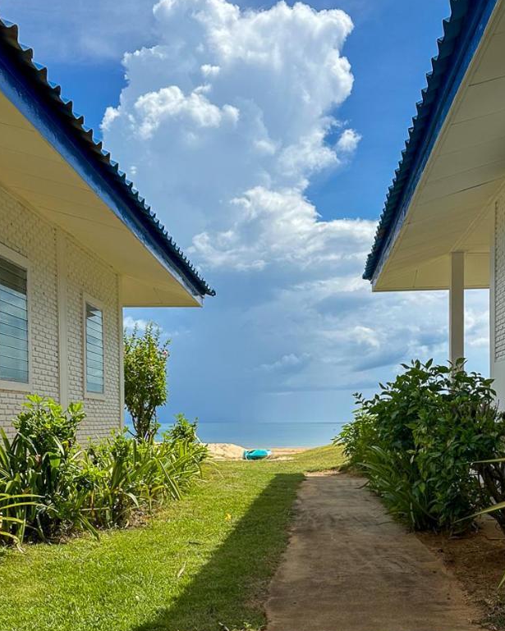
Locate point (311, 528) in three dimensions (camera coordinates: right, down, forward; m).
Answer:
(0.61, 2.19, 6.61)

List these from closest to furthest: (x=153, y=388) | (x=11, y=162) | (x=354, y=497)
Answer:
1. (x=11, y=162)
2. (x=354, y=497)
3. (x=153, y=388)

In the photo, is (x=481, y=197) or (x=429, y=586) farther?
(x=481, y=197)

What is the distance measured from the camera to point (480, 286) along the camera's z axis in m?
15.5

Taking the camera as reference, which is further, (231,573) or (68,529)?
(68,529)

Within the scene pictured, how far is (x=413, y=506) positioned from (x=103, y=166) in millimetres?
5190

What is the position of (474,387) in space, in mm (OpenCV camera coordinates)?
(2017, 659, 5929)

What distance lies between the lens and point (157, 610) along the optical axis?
3.88m

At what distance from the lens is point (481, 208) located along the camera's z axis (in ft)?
33.1

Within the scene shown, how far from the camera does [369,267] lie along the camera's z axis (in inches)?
557

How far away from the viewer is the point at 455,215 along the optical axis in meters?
10.0

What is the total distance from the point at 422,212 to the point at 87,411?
6300mm

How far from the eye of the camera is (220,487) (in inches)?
396

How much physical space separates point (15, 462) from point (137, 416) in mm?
10813

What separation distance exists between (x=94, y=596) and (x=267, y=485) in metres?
6.58

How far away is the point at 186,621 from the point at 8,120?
4666 millimetres

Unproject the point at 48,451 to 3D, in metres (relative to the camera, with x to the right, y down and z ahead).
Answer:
(-1.88, 1.27, 6.16)

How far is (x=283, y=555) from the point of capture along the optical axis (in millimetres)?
5351

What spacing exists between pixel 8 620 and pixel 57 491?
240 centimetres

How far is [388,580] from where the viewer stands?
4.53 metres

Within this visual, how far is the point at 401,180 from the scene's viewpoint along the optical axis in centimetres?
867

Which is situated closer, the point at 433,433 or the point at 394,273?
the point at 433,433

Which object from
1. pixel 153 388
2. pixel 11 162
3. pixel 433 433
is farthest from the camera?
pixel 153 388
